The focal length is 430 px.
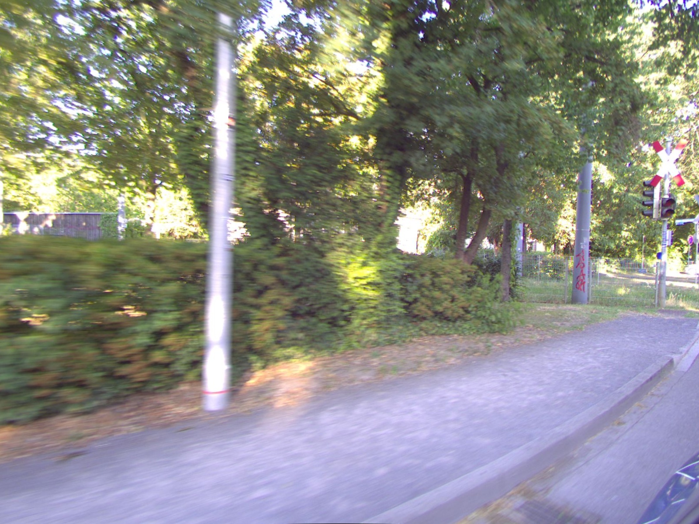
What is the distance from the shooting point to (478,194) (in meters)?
8.72

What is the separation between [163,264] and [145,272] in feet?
0.63

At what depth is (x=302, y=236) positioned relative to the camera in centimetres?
472

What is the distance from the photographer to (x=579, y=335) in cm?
733

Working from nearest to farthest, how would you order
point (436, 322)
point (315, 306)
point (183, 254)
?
1. point (183, 254)
2. point (315, 306)
3. point (436, 322)

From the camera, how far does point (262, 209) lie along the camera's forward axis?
491 centimetres

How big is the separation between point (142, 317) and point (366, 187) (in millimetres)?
3328

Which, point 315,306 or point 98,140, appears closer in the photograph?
point 315,306

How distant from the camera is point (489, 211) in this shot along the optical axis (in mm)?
7985

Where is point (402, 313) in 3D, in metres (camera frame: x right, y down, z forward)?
(0.82, 0.77, 6.78)

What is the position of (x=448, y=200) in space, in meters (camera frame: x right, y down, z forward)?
(2.16, -1.30, 9.47)

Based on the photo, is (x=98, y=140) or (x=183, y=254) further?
(x=98, y=140)

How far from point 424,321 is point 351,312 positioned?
57.1 inches

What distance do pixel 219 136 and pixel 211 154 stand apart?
66.7 inches

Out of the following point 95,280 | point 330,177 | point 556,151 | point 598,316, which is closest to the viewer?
point 95,280

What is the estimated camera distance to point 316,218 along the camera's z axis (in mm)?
4826

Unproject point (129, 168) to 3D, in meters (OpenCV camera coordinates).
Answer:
(-3.84, -1.56, 7.49)

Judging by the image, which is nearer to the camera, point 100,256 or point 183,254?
point 100,256

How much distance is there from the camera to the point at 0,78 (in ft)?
7.11

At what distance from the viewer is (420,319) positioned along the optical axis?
21.6 ft

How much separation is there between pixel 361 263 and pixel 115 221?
9.01 ft

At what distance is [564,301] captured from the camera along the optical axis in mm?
12338

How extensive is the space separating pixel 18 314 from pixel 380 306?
390 centimetres
